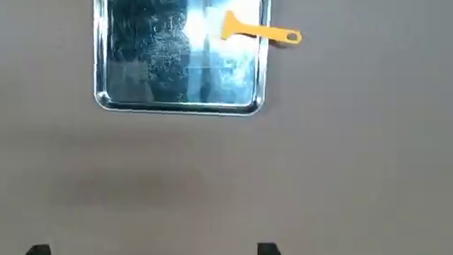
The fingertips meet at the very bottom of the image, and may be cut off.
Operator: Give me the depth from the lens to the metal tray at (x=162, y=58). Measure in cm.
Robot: 55.2
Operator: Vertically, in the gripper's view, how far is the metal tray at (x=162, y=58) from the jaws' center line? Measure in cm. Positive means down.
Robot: -11.0
